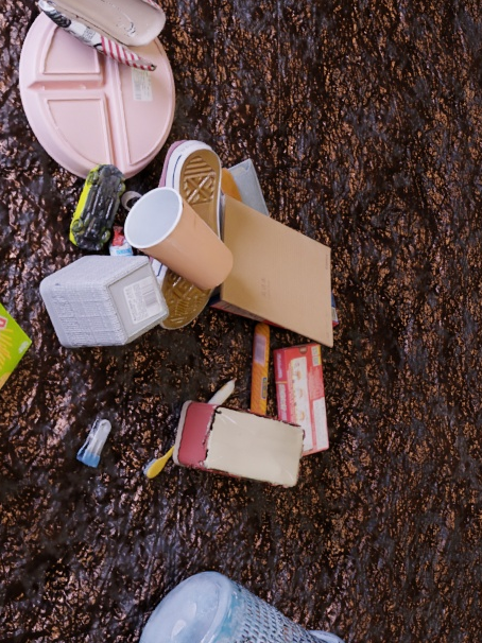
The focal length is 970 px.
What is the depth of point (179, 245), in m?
1.08
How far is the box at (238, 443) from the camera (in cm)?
123.6
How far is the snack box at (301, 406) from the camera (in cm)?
137.3
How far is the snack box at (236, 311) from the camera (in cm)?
131.3
